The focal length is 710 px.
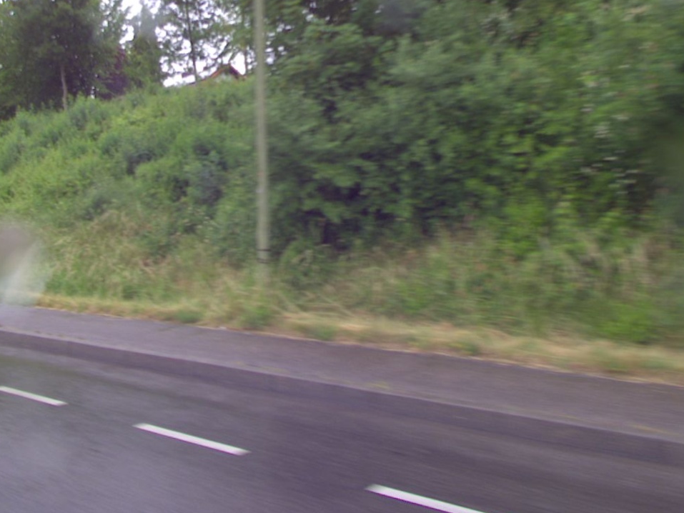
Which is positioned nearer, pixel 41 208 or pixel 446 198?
pixel 446 198

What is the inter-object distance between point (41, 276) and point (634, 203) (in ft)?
32.7

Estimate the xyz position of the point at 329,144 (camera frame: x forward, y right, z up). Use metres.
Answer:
(10.01, -0.18, 1.51)

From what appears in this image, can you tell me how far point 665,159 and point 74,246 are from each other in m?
10.5

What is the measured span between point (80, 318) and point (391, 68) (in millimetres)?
6118

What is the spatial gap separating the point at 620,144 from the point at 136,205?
9.71m

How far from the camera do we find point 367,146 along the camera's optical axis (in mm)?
10498

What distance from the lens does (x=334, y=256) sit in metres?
10.8

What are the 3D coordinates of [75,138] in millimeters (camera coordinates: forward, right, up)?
(20372, -8003, 3454)

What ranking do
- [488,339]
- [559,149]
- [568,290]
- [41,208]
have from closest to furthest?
[488,339]
[568,290]
[559,149]
[41,208]

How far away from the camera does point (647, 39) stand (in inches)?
414

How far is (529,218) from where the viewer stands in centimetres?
936

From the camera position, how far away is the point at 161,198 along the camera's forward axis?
1478cm

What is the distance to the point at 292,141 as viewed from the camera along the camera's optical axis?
9.82m

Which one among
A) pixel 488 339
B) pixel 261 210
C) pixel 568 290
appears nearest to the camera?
pixel 488 339

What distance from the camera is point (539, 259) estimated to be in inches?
355

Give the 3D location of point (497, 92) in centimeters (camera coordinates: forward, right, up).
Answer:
(962, 195, 206)

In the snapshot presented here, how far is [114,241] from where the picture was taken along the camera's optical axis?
13898 mm

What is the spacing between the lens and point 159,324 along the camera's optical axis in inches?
370

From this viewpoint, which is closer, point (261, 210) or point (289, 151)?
point (289, 151)

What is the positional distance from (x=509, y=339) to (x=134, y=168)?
11271 millimetres

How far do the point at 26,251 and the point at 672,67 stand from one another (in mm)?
11964

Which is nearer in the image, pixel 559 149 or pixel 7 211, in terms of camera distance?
pixel 559 149
